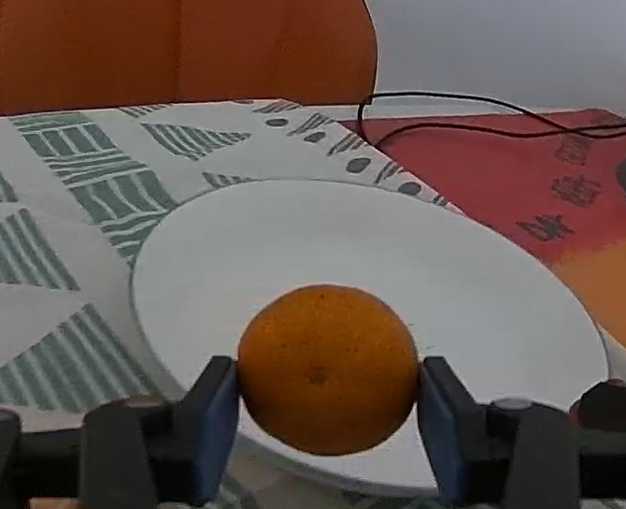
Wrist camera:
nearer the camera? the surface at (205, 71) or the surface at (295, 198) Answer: The surface at (295, 198).
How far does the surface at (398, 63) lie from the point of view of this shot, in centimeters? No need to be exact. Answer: Around 115 cm.
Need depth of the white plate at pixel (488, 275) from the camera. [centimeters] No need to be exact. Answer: Around 34 cm.
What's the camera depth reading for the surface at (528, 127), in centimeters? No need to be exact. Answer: Around 67 cm.
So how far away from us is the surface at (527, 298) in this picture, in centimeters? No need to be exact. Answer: Around 33 cm.
